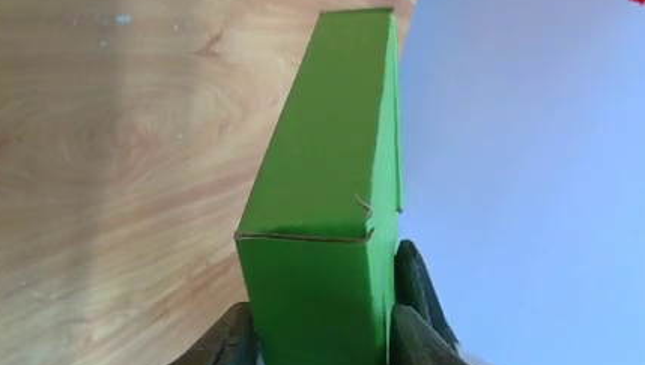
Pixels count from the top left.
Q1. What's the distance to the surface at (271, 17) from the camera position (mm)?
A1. 369

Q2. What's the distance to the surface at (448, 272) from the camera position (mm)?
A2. 874

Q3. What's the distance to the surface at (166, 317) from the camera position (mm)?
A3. 353

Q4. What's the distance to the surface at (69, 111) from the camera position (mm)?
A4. 224

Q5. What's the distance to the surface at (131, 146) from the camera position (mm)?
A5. 269

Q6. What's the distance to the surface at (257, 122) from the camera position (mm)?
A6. 402

